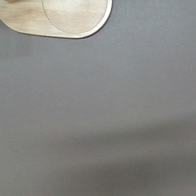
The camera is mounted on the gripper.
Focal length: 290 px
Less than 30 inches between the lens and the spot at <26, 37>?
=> Yes
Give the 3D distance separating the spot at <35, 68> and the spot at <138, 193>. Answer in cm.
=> 32.1 centimeters
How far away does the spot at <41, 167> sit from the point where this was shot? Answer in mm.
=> 602 millimeters
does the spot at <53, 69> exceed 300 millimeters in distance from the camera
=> Yes
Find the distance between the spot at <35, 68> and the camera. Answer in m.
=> 0.579 meters
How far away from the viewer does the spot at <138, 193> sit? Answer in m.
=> 0.583 meters
